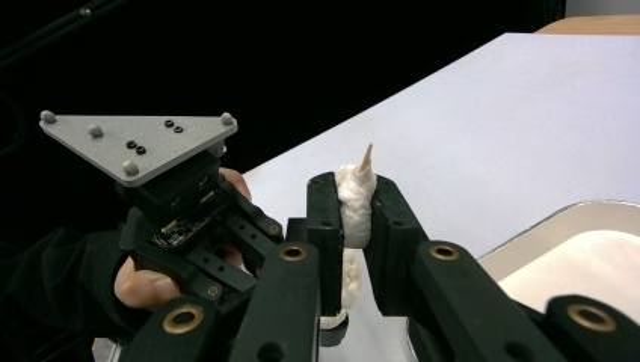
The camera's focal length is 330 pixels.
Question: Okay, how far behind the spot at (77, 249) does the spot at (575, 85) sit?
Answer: 2.2 in.

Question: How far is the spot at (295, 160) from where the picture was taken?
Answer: 18.6 in.

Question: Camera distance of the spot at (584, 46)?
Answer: 15.2 in.

